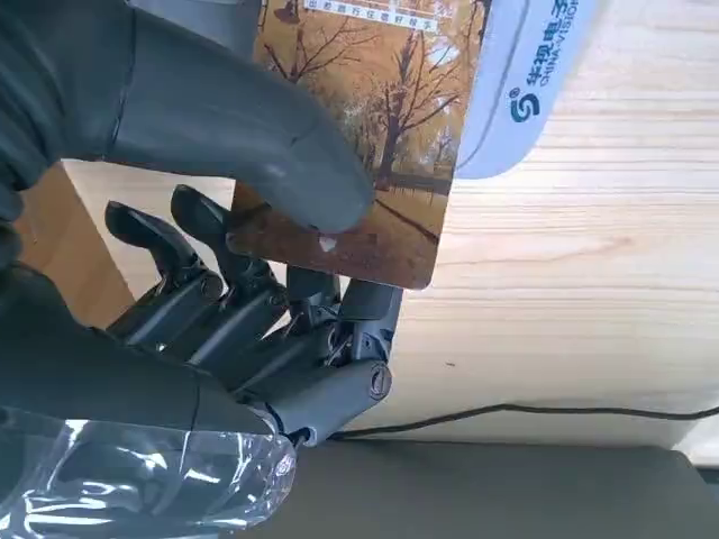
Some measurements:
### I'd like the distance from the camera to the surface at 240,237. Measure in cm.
12.9

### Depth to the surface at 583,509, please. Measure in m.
0.351

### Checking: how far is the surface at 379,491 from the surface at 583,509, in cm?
14.9

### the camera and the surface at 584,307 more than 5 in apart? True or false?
True

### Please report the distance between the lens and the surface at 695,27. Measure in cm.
14.3

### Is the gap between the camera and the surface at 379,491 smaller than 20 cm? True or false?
False

